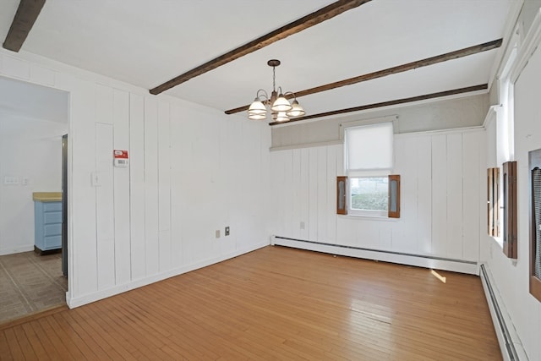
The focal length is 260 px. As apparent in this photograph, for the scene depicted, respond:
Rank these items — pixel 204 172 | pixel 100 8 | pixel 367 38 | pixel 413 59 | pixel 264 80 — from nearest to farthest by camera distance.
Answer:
pixel 100 8
pixel 367 38
pixel 413 59
pixel 264 80
pixel 204 172

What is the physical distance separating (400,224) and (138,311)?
394 centimetres

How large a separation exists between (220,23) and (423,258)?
427 centimetres

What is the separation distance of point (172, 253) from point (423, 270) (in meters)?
3.85

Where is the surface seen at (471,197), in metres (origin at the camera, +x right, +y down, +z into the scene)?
(2.91, 0.24, 3.80)

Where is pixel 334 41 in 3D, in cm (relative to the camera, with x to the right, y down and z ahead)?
(59, -130, 244)

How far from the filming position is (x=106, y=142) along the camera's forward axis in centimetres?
322

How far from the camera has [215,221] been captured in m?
4.61

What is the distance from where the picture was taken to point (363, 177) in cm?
473

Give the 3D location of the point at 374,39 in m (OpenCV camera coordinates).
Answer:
(0.96, -1.30, 2.41)

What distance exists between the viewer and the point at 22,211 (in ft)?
16.9

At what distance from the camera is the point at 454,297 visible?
308 centimetres

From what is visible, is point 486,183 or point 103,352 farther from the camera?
point 486,183

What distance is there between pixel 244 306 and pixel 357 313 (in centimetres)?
121

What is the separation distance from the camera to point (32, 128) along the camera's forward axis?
523 centimetres

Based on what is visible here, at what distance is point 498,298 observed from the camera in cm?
256

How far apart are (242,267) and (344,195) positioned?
2243 millimetres

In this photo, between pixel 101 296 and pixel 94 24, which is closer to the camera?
pixel 94 24

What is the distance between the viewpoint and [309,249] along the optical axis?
17.4 ft

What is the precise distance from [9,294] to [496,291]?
18.1 ft

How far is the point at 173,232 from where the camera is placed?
3.94 meters

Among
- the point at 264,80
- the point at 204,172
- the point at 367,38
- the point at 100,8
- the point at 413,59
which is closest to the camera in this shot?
the point at 100,8

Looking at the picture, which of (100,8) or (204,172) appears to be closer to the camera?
(100,8)
